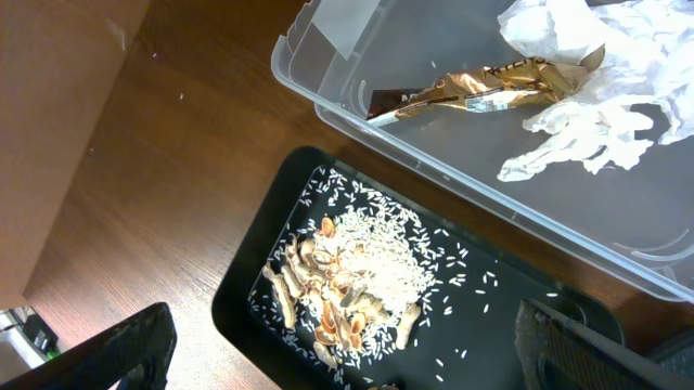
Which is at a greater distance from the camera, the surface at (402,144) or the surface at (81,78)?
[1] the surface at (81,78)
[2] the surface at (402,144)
1
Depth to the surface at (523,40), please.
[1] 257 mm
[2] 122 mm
1
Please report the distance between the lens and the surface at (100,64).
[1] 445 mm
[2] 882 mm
1
